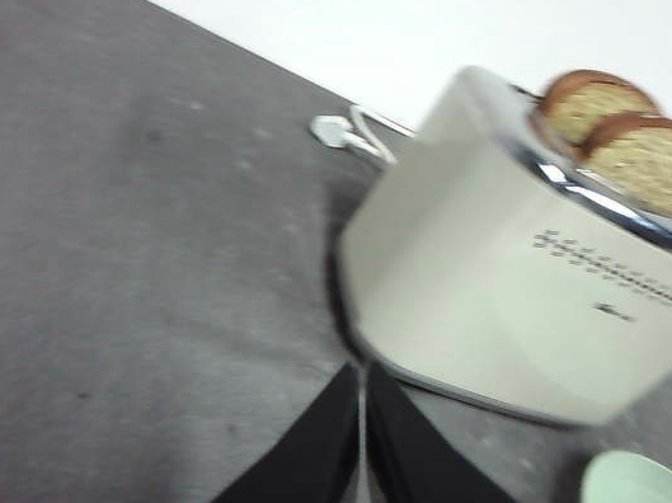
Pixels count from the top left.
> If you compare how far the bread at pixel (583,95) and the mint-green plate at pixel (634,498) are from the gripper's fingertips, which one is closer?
the bread
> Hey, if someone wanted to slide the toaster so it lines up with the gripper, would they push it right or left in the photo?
left
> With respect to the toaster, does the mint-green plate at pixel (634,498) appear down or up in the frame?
down
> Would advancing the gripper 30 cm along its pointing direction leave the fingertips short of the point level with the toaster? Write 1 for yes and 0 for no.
0
